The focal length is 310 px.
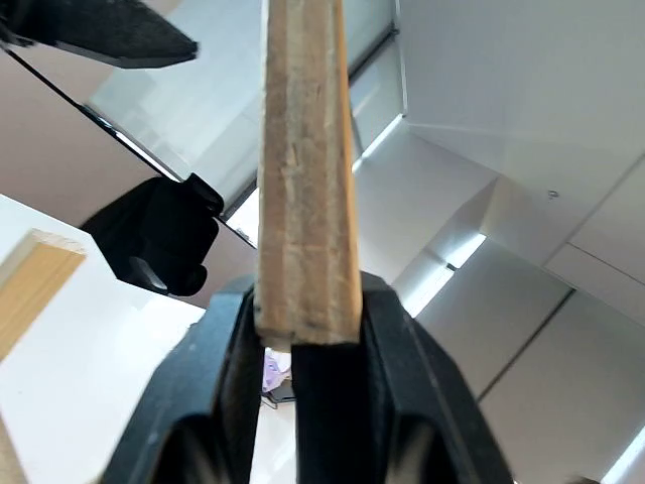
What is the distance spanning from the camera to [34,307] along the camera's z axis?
26.5 centimetres

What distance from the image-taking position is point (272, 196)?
0.248 ft

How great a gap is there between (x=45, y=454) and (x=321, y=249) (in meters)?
0.442

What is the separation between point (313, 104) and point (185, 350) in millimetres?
67

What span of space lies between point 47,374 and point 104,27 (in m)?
0.464

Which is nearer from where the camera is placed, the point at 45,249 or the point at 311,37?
the point at 311,37

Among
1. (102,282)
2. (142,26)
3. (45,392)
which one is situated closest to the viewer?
(142,26)

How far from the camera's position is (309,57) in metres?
0.085

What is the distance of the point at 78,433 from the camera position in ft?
1.225

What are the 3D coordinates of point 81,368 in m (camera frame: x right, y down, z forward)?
(-0.353, 0.164, 0.457)

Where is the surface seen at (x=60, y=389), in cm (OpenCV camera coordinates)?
(-33.9, 17.3, 40.2)

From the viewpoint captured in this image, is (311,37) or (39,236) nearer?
(311,37)

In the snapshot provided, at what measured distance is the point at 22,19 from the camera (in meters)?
0.125

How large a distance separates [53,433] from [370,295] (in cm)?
46.3

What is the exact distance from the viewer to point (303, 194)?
74 millimetres

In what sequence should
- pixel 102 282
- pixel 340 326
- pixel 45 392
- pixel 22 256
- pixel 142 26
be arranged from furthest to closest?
pixel 102 282
pixel 45 392
pixel 22 256
pixel 142 26
pixel 340 326

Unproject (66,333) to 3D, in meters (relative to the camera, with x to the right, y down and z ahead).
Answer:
(-0.403, 0.119, 0.490)

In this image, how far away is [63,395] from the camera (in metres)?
0.399

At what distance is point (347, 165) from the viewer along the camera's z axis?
0.077 m

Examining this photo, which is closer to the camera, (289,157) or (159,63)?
(289,157)

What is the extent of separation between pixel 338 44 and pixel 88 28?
11.3 cm

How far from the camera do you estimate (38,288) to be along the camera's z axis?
0.855ft
